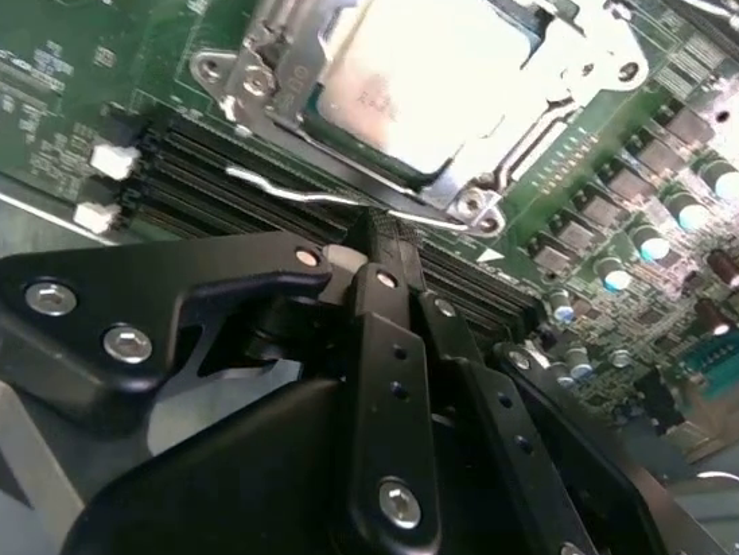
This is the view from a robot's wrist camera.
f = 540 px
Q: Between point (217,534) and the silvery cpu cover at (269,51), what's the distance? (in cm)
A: About 11.2 centimetres apart.
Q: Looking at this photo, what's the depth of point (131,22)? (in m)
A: I'd say 0.131 metres.
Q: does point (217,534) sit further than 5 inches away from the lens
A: Nope.
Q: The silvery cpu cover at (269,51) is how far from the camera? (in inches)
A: The camera is 5.1 inches from the silvery cpu cover at (269,51).
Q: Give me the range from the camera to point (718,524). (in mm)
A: 171 millimetres.
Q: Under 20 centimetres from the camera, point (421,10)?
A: Yep.
